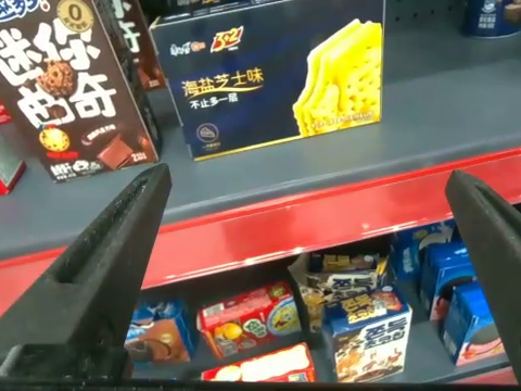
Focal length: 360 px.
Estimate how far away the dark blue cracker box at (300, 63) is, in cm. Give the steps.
Actual size ≈ 15.3 cm
Edge pixels: (170, 90), (383, 46)
Size in the image = √((383 - 170)² + (90 - 46)²) = 217 px
Distance from the camera = focal length × actual size / size in the image = 360 × 15.3 / 217 = 25.4 cm
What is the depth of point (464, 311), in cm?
52.2
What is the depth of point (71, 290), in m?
0.075
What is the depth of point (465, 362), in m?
0.566
